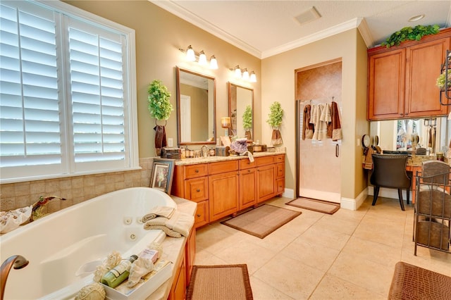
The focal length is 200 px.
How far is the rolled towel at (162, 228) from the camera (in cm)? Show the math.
Opposite edges: (145, 224), (182, 236)
Actual span ≈ 26.7 cm
Span in pixels = √((182 - 145)² + (236 - 224)²) = 39 px
Depth = focal length · actual span / span in pixels = 200 · 26.7 / 39 = 136.9 cm
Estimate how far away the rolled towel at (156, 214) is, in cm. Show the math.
Opposite edges: (142, 216), (174, 210)
Actual span ≈ 24.5 cm
Span in pixels = √((174 - 142)² + (216 - 210)²) = 33 px
Depth = focal length · actual span / span in pixels = 200 · 24.5 / 33 = 148.5 cm
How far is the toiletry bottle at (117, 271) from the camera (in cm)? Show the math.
Opposite edges: (103, 284), (137, 256)
Actual span ≈ 19.0 cm
Span in pixels = √((137 - 103)² + (284 - 256)²) = 44 px
Depth = focal length · actual span / span in pixels = 200 · 19.0 / 44 = 86.4 cm
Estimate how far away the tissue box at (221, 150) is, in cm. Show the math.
Opposite edges: (214, 149), (229, 149)
Actual span ≈ 23.2 cm
Span in pixels = 229 - 214 = 15 px
Depth = focal length · actual span / span in pixels = 200 · 23.2 / 15 = 309.3 cm
